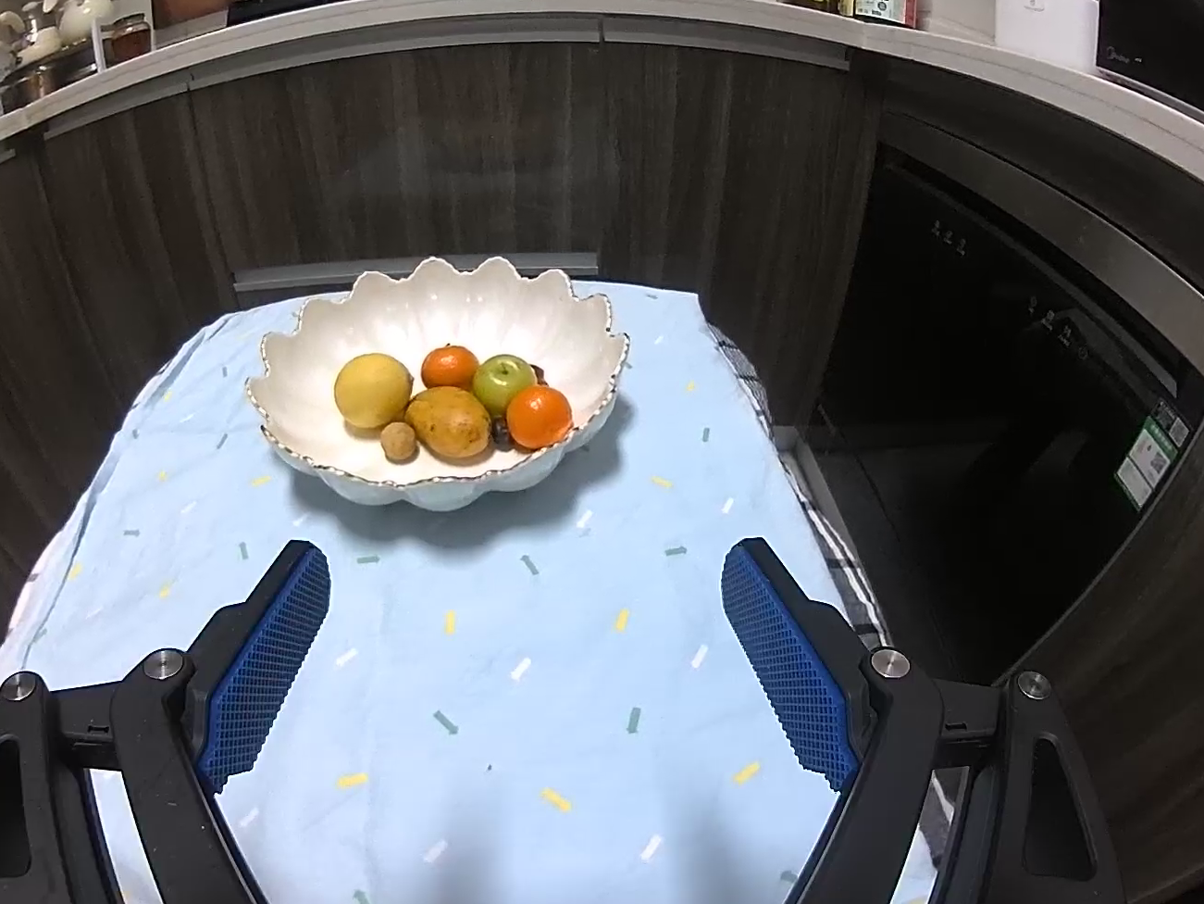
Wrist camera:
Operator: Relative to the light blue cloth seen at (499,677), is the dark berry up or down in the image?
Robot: up
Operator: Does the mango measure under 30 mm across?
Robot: no
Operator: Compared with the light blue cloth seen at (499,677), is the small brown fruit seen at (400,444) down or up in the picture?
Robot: up
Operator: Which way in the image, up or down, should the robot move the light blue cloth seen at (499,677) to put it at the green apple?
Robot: up
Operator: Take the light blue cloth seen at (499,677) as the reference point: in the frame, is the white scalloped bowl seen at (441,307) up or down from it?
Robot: up
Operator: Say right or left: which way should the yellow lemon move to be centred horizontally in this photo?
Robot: right
